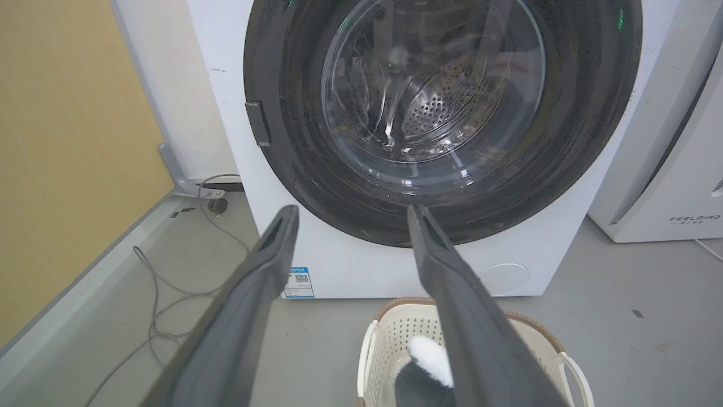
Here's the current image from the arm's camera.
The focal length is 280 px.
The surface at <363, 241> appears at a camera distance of 538 mm.
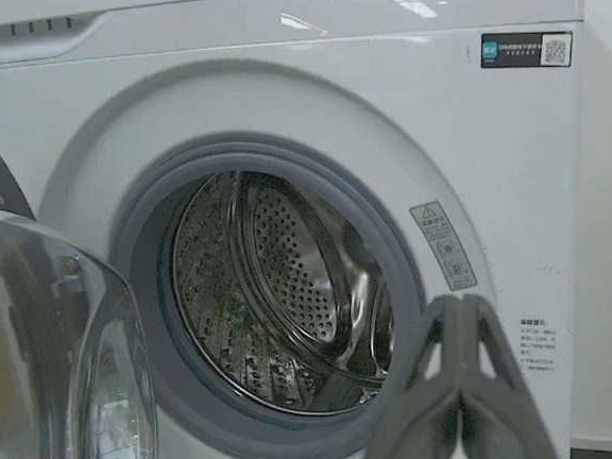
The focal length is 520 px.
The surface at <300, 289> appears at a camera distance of 947 mm.
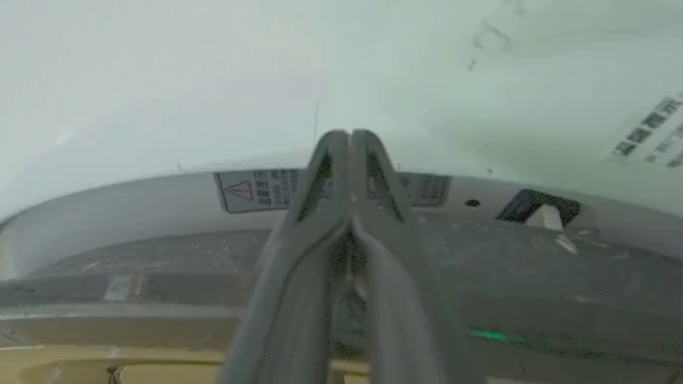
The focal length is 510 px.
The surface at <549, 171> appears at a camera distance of 137 mm.
